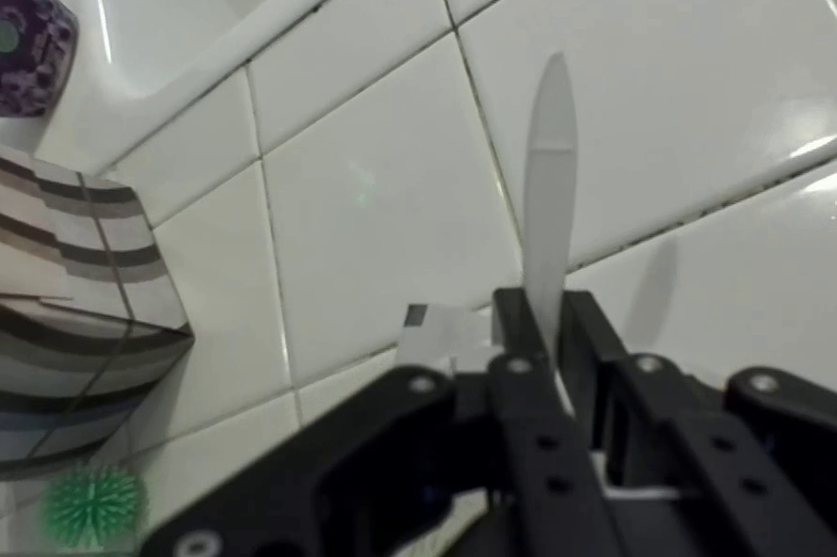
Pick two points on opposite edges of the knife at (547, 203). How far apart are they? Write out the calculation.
Physical size ~ 1.2 cm
Opposite edges: (522, 202), (574, 205)
Size in pixels = sqrt((574 - 522)**2 + (205 - 202)**2) = 52 px
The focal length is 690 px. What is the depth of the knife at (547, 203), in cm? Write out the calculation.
Depth = focal length * physical size / size in pixels = 690 * 1.2 / 52 = 15.9 cm
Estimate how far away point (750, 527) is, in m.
0.078
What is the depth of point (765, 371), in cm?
12.3
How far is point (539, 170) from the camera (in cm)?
16.4
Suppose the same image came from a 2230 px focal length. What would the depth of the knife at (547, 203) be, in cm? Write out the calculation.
Depth = focal length * physical size / size in pixels = 2230 * 1.2 / 52 = 51.5 cm
